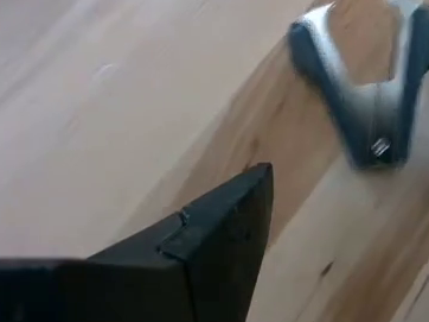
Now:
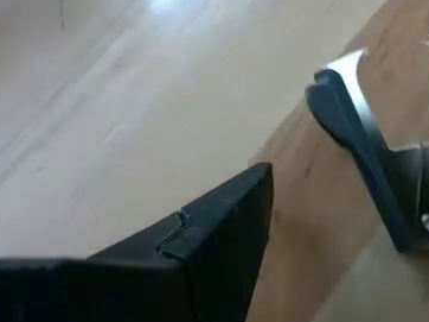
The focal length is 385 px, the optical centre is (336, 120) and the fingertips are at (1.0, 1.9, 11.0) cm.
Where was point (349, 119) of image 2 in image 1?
[320, 63]
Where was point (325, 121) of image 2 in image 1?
[299, 64]
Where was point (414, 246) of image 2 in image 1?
[370, 165]
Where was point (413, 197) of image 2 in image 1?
[367, 126]
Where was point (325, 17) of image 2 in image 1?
out of view
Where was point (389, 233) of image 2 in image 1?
[349, 157]
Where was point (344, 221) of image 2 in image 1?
[311, 149]
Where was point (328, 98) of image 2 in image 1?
[303, 44]
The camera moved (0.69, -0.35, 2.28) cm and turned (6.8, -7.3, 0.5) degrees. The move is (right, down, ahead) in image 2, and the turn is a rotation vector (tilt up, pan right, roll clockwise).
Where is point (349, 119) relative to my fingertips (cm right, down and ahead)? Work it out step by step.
Same point in image 1: (320, 63)
Lens distortion: small
With the camera's turn undone = (320, 63) rotated by (-6.8, 7.3, -0.5) degrees = (369, 109)
Disparity in x = 369 - 349 = 20 px
Pixels from centre = 369 - 336 = 33 px
Depth = (focal length * move right - pixels from centre * move ahead) / disparity = (385 * 0.69 - 33 * 2.28) / 20 = (265.65 - 75.24) / 20 = 190.41 / 20 = 9.5 cm
Right of the camera = (x - centre x) * depth / focal length = (349 - 336) * 9.5 / 385 = 0.3 cm
Down from the camera = (y - centre y) * depth / focal length = (119 - 120) * 9.5 / 385 = 0.0 cm
Offset = (right, down, depth) - fingertips = (0.3, 0.0, 9.5) - (1.0, 1.9, 11.0) = (-0.7, -1.9, -1.5) cm
Would closing now pinch that exact spot? no
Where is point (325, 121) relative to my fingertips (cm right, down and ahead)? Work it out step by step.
Same point in image 1: (299, 64)
Lens distortion: small
With the camera's turn undone = (299, 64) rotated by (-6.8, 7.3, -0.5) degrees = (348, 110)
Disparity in x = 348 - 325 = 23 px
Pixels from centre = 348 - 336 = 12 px
Depth = (focal length * move right - pixels from centre * move ahead) / disparity = (385 * 0.69 - 12 * 2.28) / 23 = (265.65 - 27.36) / 23 = 238.29 / 23 = 10.4 cm
Right of the camera = (x - centre x) * depth / focal length = (325 - 336) * 10.4 / 385 = -0.3 cm
Down from the camera = (y - centre y) * depth / focal length = (121 - 120) * 10.4 / 385 = 0.0 cm
Offset = (right, down, depth) - fingertips = (-0.3, 0.0, 10.4) - (1.0, 1.9, 11.0) = (-1.3, -1.9, -0.6) cm
Would closing now pinch that exact spot? no
